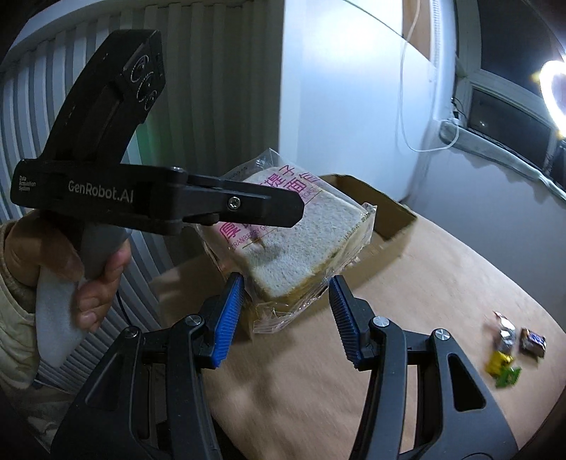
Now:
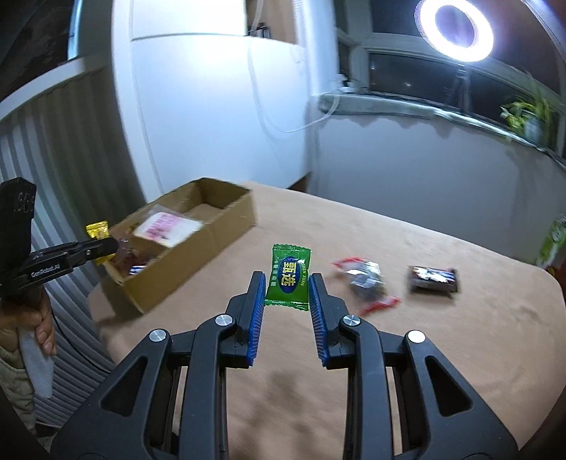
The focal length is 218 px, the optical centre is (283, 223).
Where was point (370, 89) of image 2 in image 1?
[468, 125]
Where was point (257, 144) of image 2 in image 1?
[386, 154]
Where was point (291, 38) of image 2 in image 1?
[426, 54]
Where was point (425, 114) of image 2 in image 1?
[531, 175]
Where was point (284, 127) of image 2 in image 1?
[408, 143]
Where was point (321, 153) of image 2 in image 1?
[427, 180]
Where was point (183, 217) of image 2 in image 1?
hidden
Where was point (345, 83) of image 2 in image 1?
[456, 114]
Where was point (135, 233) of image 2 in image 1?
hidden
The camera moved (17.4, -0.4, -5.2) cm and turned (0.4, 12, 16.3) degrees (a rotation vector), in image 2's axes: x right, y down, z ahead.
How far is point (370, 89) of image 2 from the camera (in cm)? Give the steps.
Match in image 1: (468, 125)
Lens distortion: too large to triangulate
Estimated depth: about 120.7 cm
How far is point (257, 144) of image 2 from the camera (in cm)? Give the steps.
Match in image 1: (386, 154)
Lens distortion: too large to triangulate
Estimated depth: about 59.7 cm
